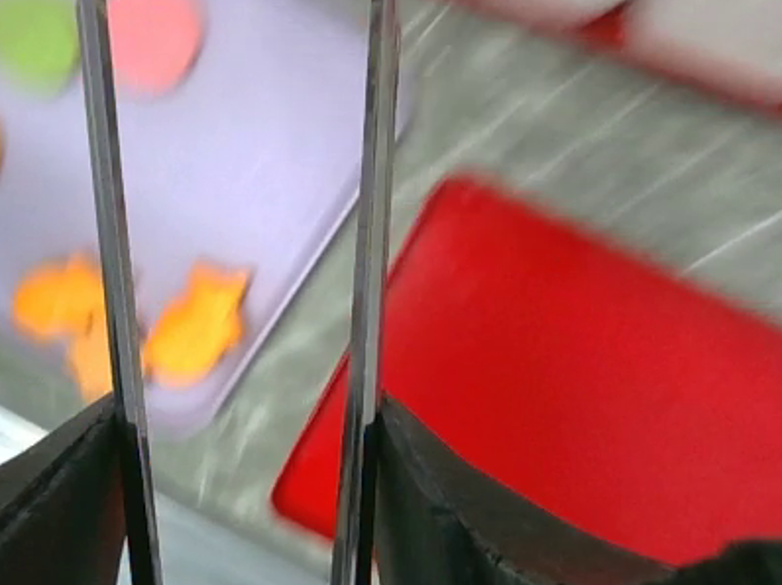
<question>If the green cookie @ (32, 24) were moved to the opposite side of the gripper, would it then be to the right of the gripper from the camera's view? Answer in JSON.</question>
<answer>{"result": "yes"}</answer>
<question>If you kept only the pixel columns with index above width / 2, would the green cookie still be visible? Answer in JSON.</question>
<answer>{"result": "no"}</answer>
